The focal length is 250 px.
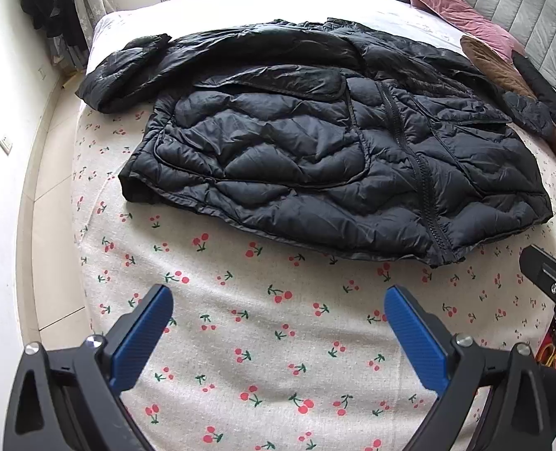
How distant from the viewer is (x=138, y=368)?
6.9cm

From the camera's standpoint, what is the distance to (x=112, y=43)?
526 millimetres

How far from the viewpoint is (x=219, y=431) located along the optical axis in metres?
0.135

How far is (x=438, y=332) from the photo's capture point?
71 millimetres

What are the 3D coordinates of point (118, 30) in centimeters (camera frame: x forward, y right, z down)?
(61.6, -63.8, -76.9)

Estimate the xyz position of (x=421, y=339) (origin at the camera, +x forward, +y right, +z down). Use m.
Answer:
(0.074, 0.052, 0.042)

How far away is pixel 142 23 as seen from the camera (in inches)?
25.18

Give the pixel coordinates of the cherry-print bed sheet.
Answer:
[254,349]

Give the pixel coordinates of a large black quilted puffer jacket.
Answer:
(328, 159)

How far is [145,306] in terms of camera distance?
90 millimetres

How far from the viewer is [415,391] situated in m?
0.154

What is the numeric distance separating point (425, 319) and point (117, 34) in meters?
1.114

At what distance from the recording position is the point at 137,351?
0.071 meters
